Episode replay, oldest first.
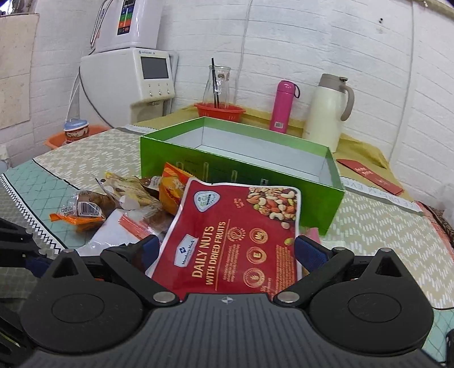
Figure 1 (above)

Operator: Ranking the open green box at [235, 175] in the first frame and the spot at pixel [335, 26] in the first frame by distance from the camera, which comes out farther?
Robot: My answer is the spot at pixel [335, 26] in the first frame.
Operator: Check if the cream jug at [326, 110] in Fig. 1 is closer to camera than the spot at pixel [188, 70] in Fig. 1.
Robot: yep
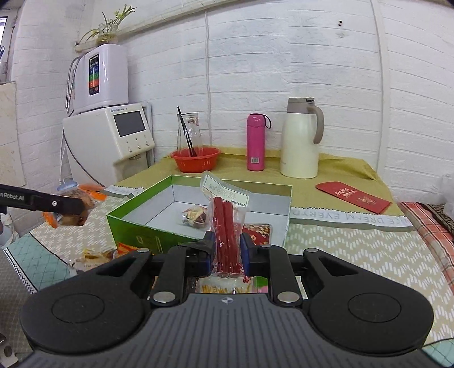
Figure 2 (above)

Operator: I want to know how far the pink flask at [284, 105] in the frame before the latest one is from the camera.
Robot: Maybe 67.6 cm.
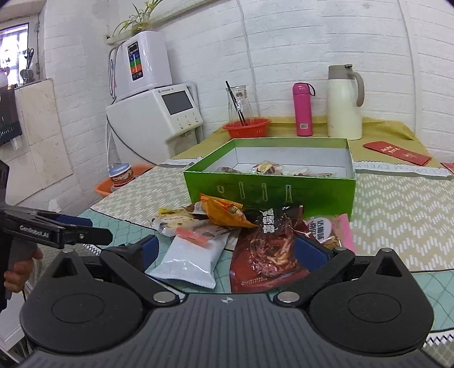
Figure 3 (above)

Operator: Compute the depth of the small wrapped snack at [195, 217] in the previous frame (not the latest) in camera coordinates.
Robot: Roughly 38.7 cm from the viewpoint.
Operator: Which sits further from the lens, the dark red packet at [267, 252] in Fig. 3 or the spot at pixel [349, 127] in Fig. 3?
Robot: The spot at pixel [349, 127] in Fig. 3 lies farther out.
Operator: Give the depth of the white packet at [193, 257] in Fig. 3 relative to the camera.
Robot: I'd say 23.2 cm.
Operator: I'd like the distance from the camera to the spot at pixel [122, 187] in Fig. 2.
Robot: Roughly 62.2 cm.
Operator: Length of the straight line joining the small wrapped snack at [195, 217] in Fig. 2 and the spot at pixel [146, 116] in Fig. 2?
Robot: About 70.1 cm apart.
